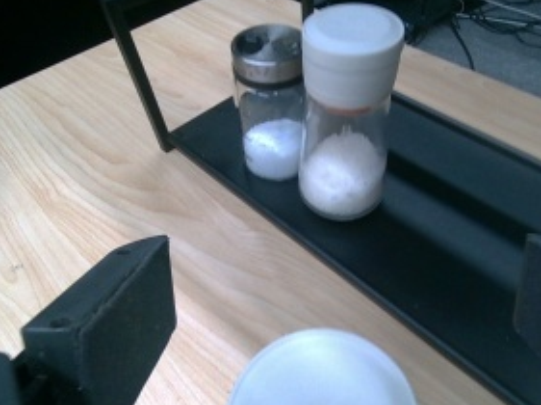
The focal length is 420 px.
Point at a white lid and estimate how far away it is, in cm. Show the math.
Pixel: (324, 400)
Edges: (231, 392), (412, 392)
Size in the image = 412 - 231 = 181 px
Physical size: about 5.2 cm
Depth = focal length * physical size / size in the image = 420 * 5.2 / 181 = 12.1 cm
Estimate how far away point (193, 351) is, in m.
0.271
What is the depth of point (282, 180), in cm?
34.5
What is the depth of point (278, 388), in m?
0.122
